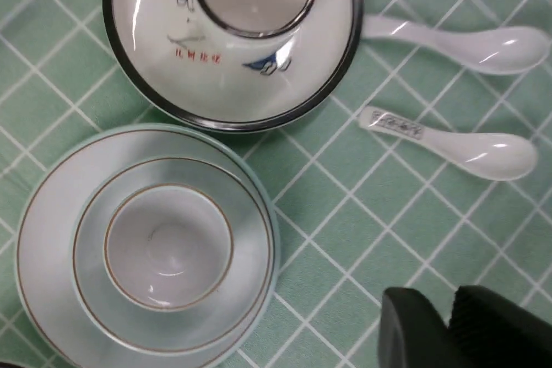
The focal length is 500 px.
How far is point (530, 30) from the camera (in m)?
0.39
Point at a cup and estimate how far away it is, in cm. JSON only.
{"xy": [168, 245], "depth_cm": 30.7}
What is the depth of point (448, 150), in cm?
38.8
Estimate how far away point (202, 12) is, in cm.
30.3
